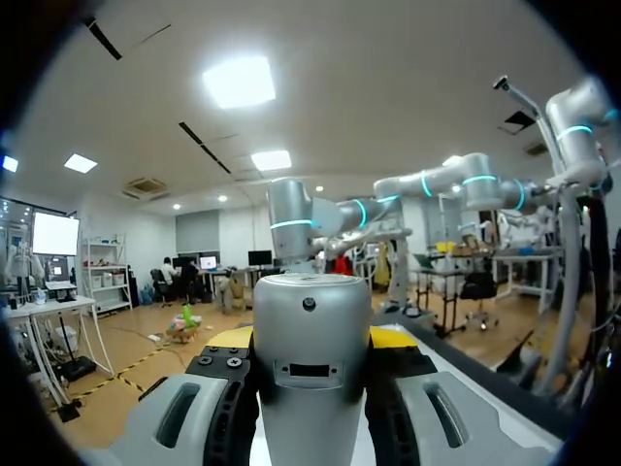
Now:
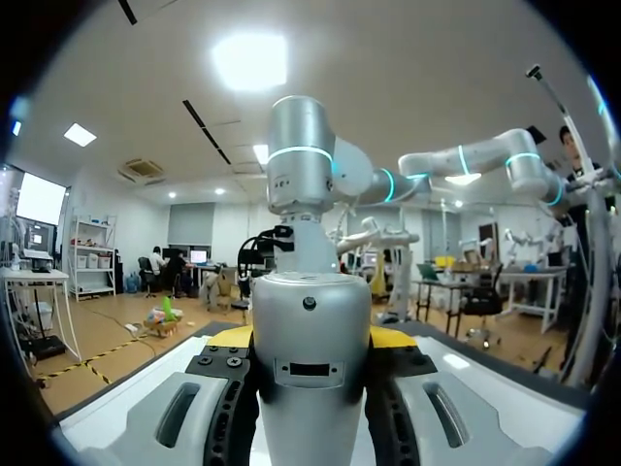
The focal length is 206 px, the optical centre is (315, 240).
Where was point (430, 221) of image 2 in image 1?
[427, 209]
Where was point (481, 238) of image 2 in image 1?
[481, 220]
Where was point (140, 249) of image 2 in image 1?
[151, 261]
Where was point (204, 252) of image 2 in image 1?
[213, 258]
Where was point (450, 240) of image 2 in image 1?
[449, 225]
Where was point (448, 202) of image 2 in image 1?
hidden
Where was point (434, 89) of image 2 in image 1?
[417, 88]
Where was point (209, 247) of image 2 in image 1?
[217, 252]
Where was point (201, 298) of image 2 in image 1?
[215, 302]
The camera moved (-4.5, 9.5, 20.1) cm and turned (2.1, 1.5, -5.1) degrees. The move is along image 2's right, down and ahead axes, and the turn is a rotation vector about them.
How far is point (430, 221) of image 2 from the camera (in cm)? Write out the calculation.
Match in image 1: (427, 209)
Lens distortion: too large to triangulate
Estimated depth ≈ 455.7 cm
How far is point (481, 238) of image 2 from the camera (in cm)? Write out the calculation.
Match in image 1: (481, 220)
Lens distortion: too large to triangulate
Estimated depth ≈ 414.5 cm
